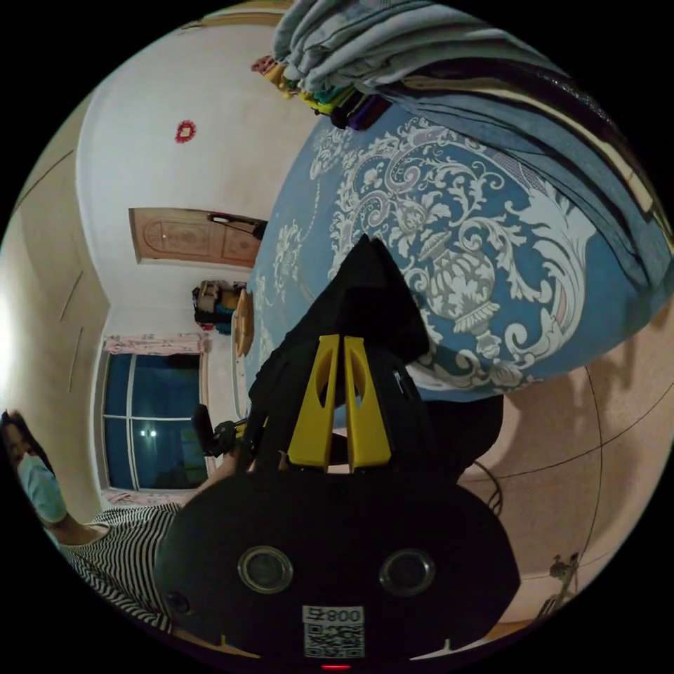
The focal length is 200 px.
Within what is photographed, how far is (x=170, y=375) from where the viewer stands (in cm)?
387.8

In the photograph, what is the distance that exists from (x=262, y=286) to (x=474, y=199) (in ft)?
4.488

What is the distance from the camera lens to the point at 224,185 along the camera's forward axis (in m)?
2.275

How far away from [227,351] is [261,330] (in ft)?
13.445

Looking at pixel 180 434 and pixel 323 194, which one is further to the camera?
pixel 180 434

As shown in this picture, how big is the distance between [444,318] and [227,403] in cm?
516.2

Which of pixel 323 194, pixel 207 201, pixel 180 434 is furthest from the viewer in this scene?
pixel 180 434

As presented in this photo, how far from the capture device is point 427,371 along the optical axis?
0.283m

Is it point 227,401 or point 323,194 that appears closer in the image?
point 323,194

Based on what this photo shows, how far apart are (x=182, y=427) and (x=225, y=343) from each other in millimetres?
2447

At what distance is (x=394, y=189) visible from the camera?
1.049ft

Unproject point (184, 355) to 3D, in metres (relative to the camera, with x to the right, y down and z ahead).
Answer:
(-4.043, 0.252, 4.212)

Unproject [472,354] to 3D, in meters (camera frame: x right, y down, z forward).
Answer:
(0.172, 0.012, 0.222)

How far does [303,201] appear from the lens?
0.733 metres

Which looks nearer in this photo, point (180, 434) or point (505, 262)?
point (505, 262)

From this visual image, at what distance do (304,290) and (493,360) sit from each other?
2.077 feet

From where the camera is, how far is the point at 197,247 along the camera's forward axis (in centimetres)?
319.3

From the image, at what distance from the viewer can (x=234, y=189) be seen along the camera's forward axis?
7.978 ft

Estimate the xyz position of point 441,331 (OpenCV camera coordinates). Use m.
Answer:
(0.145, -0.021, 0.259)

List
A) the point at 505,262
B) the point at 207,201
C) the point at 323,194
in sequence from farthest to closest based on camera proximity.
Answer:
1. the point at 207,201
2. the point at 323,194
3. the point at 505,262

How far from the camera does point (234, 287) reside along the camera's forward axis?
428.4 centimetres

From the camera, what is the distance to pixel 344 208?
0.474 m

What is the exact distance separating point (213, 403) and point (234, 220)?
408.2 centimetres
